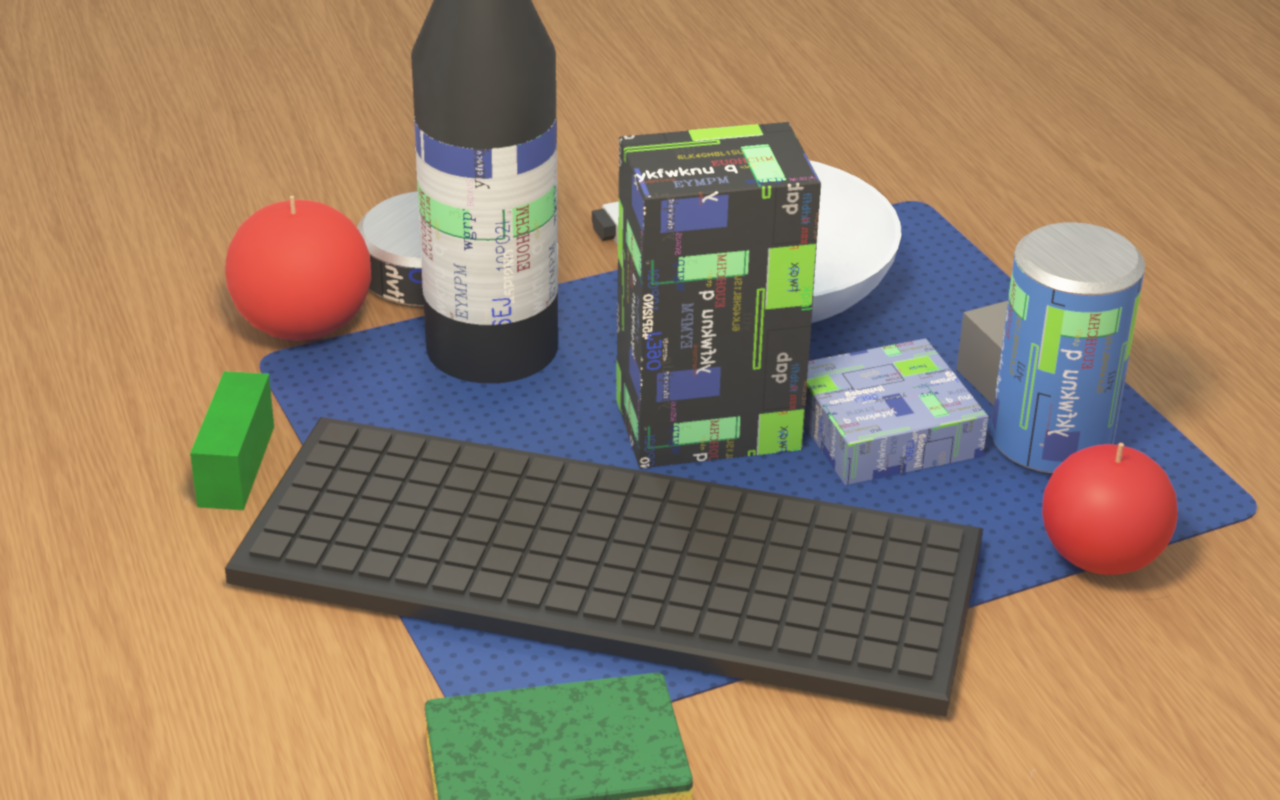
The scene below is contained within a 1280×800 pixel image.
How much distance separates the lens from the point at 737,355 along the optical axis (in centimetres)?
113.7

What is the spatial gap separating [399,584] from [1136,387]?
1.456 feet

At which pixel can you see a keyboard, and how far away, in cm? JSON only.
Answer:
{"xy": [620, 563], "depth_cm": 107.9}

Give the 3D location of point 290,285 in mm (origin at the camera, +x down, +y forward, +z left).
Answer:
(-63, 1212, 193)

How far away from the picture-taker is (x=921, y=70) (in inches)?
60.99

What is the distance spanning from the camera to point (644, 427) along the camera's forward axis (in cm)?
115.2

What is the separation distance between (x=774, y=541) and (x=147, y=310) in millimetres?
424

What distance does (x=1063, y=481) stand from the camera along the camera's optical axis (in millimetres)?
1083

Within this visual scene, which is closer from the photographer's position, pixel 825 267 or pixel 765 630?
pixel 765 630

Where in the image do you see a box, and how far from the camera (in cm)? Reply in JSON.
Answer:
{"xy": [891, 412], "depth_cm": 116.5}

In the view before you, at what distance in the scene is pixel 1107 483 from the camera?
1.069m

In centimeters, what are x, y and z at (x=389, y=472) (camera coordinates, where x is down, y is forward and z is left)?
(3.8, 113.5, 13.0)

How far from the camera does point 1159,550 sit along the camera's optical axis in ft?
3.546

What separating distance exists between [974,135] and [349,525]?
1.901 ft

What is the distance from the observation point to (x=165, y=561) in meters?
1.104

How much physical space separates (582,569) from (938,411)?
0.222 m

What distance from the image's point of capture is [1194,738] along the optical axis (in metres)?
1.013

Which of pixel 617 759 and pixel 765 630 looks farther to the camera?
pixel 765 630

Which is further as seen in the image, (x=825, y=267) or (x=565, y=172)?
(x=565, y=172)
